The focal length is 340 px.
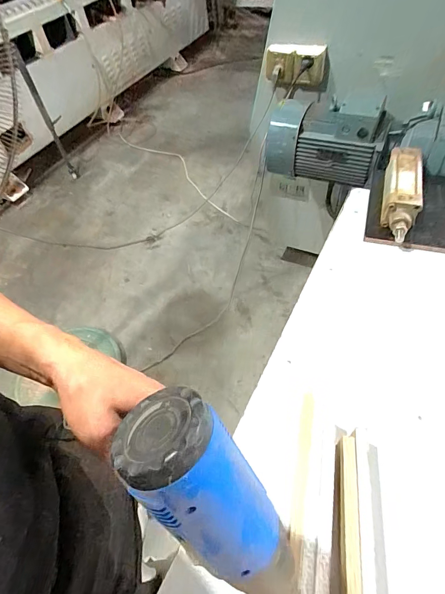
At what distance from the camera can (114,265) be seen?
6.612 ft

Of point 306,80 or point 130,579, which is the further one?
point 306,80

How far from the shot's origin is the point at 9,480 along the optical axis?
241 millimetres

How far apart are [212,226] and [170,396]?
1.926 meters

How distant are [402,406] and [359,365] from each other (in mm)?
90

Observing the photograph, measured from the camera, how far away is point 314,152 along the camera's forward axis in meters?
0.940

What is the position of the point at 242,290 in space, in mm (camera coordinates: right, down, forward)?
(101, -32, 1770)

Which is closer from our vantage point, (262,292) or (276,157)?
(276,157)

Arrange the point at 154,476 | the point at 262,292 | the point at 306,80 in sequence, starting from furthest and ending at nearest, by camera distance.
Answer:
1. the point at 262,292
2. the point at 306,80
3. the point at 154,476

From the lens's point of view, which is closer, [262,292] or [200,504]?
[200,504]

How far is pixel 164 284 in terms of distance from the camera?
1932mm

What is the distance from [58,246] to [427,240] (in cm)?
211.8

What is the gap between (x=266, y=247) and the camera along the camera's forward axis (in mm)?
1935

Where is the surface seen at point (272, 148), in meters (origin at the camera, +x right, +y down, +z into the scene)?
(0.146, -0.432, 0.992)

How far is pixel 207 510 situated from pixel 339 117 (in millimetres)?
954

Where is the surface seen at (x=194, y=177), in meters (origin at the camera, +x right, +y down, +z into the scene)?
(-0.213, -0.895, 2.559)

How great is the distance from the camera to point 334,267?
2.290 ft

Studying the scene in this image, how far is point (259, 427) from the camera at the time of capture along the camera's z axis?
537 mm

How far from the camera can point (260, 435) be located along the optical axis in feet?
1.743

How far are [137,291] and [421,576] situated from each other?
1648 mm

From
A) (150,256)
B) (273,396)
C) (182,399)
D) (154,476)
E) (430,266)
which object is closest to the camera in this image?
(154,476)

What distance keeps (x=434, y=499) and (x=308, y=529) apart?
0.193 metres

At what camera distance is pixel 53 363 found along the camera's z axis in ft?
0.925
